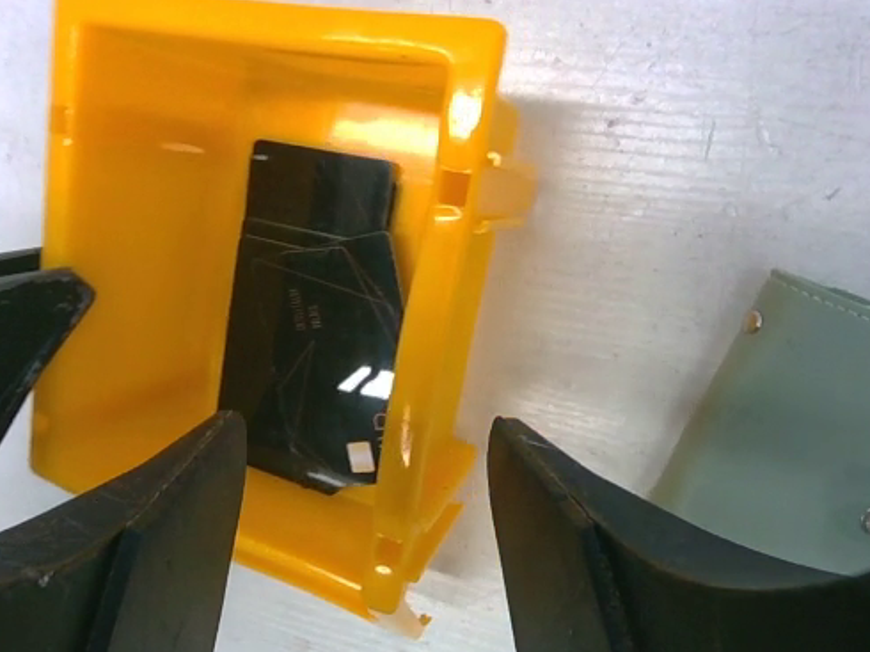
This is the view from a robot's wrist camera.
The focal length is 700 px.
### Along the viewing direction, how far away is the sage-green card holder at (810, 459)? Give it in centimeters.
About 19.4cm.

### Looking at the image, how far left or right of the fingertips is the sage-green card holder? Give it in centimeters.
Right 12.4cm.

